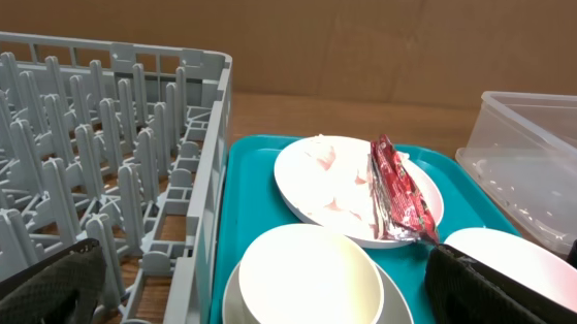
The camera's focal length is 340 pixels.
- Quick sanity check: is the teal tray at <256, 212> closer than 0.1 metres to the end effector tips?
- nope
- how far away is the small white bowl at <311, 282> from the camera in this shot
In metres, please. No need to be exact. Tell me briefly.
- Looks like 0.18 metres.
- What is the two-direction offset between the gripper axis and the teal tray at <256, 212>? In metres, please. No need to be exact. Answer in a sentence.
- The in-plane displacement from the gripper axis to the teal tray at <256, 212> amounts to 0.01 metres to the left and 0.15 metres down.
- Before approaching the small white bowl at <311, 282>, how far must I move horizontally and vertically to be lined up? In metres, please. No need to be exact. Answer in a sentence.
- Move the gripper 0.02 metres to the right and 0.08 metres down.
